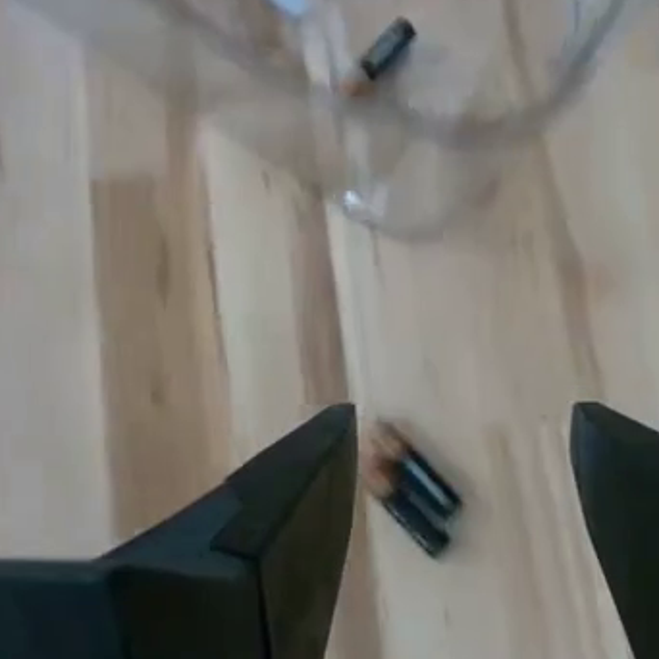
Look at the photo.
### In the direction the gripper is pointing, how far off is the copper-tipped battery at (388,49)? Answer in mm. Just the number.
189

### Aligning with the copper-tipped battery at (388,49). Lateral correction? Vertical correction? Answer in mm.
left: 23, up: 76

